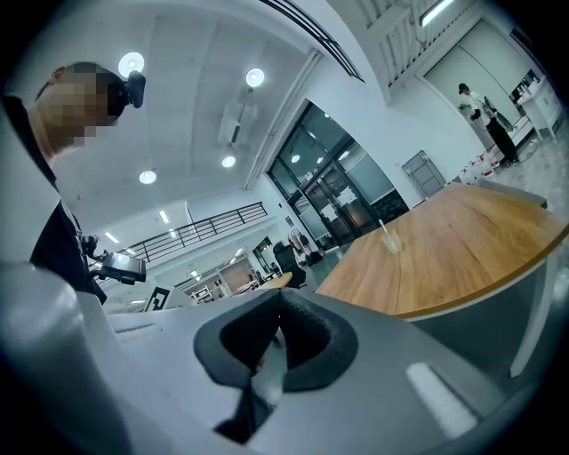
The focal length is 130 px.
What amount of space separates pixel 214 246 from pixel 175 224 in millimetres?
2226

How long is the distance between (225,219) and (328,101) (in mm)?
4537

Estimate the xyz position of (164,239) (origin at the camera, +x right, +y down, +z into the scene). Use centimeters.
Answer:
(-380.9, 48.4, 342.6)

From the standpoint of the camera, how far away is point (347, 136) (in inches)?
106.19

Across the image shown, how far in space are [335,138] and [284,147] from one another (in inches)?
70.71

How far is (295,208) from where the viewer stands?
4703 millimetres

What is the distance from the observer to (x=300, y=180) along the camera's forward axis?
421.8 cm

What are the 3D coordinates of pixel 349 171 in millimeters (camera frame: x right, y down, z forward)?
(1626, -1337, 3062)

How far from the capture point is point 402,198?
7.385 ft

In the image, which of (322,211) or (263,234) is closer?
(322,211)

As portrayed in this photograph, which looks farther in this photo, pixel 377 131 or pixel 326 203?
pixel 326 203

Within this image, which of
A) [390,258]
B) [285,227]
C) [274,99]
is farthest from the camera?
[285,227]

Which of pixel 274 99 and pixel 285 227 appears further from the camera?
pixel 285 227

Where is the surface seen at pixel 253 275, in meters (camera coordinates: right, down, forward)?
(-1.236, 2.015, 5.074)

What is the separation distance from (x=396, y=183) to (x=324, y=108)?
2415 mm

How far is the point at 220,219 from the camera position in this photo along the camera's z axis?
4.284m

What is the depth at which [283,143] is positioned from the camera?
395.5cm

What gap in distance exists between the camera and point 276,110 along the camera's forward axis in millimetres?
3150

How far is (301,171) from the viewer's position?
4052 millimetres

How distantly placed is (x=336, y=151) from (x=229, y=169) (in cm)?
373.1

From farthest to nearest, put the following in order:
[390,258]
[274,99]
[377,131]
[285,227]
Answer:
1. [285,227]
2. [274,99]
3. [377,131]
4. [390,258]

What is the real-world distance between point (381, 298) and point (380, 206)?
3.123 m

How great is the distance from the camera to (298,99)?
9.274ft
